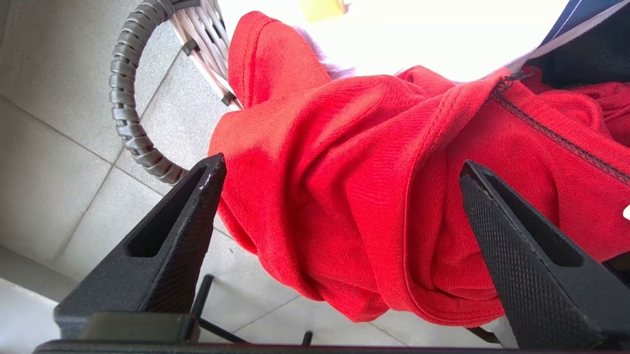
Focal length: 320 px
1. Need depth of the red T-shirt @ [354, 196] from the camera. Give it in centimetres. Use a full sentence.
The estimated depth of the red T-shirt @ [354, 196] from the camera is 12.3 centimetres.
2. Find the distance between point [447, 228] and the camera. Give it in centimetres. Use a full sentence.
The distance between the lens and point [447, 228] is 13.1 centimetres.
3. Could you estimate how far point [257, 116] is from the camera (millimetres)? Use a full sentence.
The z-distance from the camera to point [257, 116] is 139 millimetres.
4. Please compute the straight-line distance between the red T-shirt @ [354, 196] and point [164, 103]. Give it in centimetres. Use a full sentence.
A string stretched from the red T-shirt @ [354, 196] to point [164, 103] would measure 58.2 centimetres.
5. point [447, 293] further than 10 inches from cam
no
